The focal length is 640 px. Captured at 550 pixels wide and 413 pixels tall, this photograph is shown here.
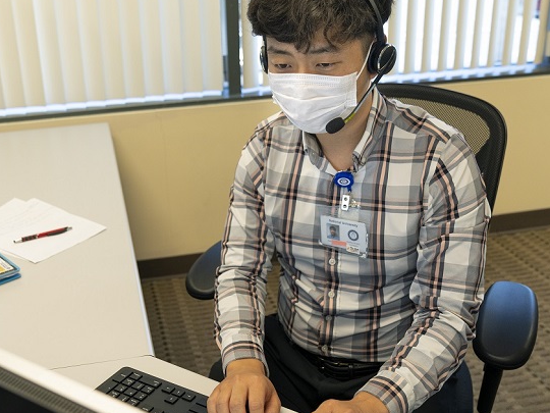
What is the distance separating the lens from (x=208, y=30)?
2333mm

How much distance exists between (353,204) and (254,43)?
138 centimetres

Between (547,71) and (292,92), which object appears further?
(547,71)

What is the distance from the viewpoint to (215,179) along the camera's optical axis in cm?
255

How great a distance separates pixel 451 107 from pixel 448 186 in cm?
35

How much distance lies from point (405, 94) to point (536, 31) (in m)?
1.54

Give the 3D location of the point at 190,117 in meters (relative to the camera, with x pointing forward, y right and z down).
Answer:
(2.41, -0.32, -0.34)

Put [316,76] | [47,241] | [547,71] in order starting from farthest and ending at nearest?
[547,71] > [47,241] > [316,76]

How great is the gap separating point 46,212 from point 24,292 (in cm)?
38

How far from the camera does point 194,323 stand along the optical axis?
2346mm

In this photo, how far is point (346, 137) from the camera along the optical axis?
1.19m

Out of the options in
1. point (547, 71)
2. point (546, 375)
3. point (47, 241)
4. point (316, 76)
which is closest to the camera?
point (316, 76)

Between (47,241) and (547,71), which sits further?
(547,71)

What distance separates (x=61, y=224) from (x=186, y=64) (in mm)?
1073

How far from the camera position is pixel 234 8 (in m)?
2.33

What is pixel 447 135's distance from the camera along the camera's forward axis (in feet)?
3.76

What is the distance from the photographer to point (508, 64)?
8.85 feet

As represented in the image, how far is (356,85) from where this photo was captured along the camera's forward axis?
111 cm

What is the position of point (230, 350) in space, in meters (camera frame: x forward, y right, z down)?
(1.08, -0.08, 0.24)

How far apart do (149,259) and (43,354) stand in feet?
5.19

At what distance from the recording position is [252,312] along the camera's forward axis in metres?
1.17

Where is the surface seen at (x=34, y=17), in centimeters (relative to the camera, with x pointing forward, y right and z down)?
(214, -84, -66)

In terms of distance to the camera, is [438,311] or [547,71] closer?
[438,311]
